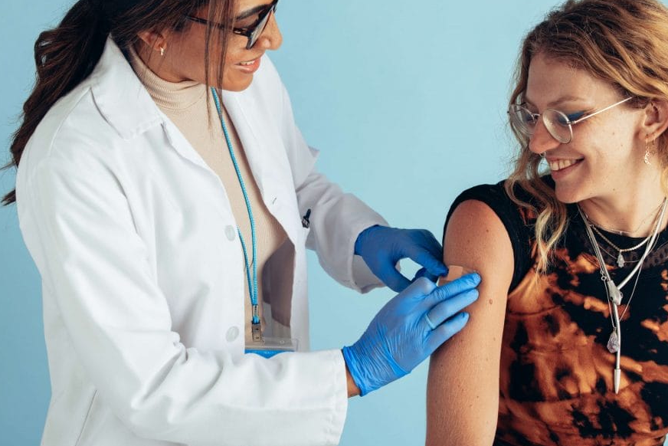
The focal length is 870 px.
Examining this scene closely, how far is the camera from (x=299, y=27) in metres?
2.78

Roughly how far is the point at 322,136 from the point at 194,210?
4.26ft

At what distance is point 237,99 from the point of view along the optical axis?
187cm

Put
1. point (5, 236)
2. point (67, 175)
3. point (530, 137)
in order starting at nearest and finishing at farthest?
1. point (67, 175)
2. point (530, 137)
3. point (5, 236)

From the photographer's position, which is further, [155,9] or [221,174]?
[221,174]

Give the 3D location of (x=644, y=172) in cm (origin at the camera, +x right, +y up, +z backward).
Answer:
(62, 10, -174)

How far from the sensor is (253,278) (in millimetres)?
1768

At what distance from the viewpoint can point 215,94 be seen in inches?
71.2

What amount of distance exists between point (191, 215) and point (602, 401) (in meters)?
0.87

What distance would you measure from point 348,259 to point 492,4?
1229 millimetres

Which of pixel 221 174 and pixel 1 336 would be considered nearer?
pixel 221 174

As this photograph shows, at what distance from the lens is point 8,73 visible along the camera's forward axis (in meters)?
2.55

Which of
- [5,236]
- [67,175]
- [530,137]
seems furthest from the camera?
[5,236]

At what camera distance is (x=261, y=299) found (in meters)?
1.94

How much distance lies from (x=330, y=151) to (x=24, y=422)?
4.39ft

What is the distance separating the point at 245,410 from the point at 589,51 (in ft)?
2.92

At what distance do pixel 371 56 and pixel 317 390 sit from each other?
1518 mm

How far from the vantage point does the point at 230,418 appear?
1.52m

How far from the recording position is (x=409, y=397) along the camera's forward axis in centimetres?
318

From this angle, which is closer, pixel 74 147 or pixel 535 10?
pixel 74 147

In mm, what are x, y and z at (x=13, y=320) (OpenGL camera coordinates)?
(-998, -304, -2727)

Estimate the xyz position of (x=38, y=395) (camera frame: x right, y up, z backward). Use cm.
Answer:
(-96, -56, -284)

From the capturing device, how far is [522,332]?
5.58 feet
